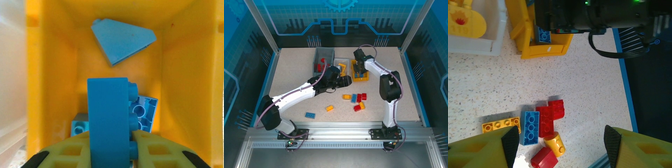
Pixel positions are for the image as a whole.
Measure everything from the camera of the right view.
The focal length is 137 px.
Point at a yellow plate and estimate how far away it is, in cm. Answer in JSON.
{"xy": [500, 125], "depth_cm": 23.5}
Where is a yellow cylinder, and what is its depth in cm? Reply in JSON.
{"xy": [556, 144], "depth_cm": 29.0}
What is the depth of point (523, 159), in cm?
27.1
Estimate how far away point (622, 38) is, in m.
0.621
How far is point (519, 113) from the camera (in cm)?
28.0
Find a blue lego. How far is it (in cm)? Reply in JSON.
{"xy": [531, 127], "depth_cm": 27.3}
